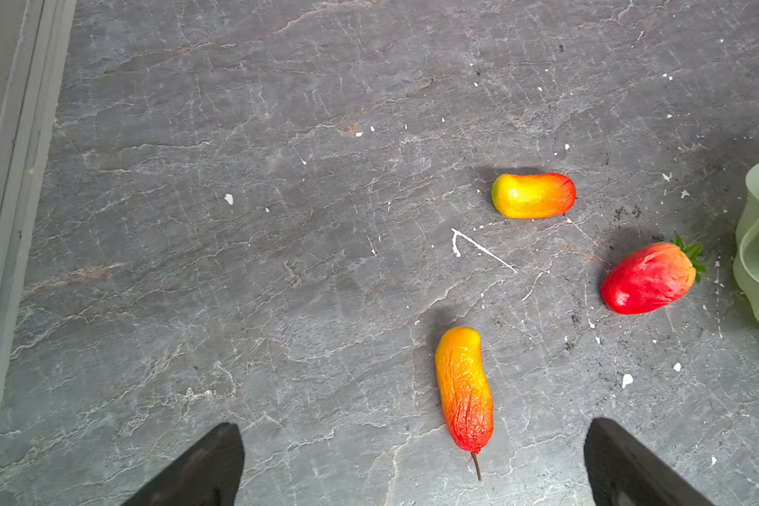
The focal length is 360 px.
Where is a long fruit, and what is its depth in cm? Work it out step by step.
Location: (467, 401)
Edges: (455, 328), (479, 479)
Size in pixels = sqrt((479 - 455)^2 + (479 - 328)^2) = 153 px
Actual size ≈ 11.0 cm
Distance from the camera = focal length * actual size / size in pixels = 360 * 11.0 / 153 = 25.9 cm
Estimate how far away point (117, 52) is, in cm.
33.7
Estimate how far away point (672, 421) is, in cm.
30.3
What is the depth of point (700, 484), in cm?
29.2
